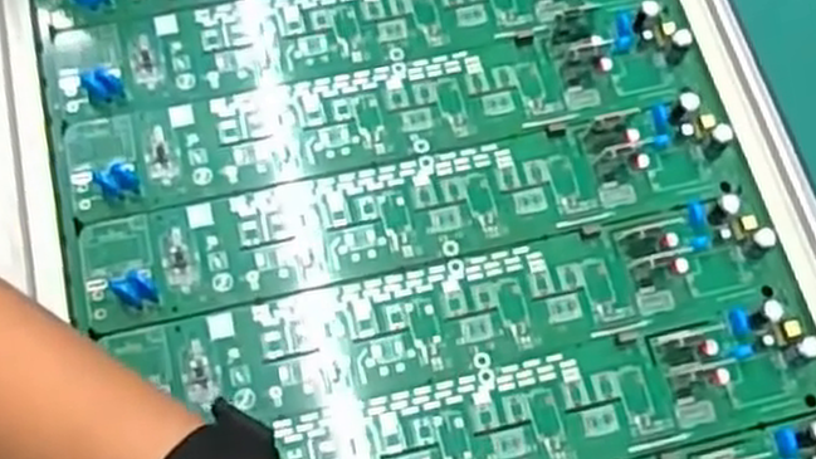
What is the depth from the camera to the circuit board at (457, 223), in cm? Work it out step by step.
Edge pixels: (73, 268), (742, 178)
True span parallel to the image plane ≈ 28.1 cm
Apparent span = √((742 - 73)² + (268 - 178)²) = 675 px
Focal length ≈ 970 px
Distance from the camera = focal length × true span / apparent span = 970 × 28.1 / 675 = 40.4 cm
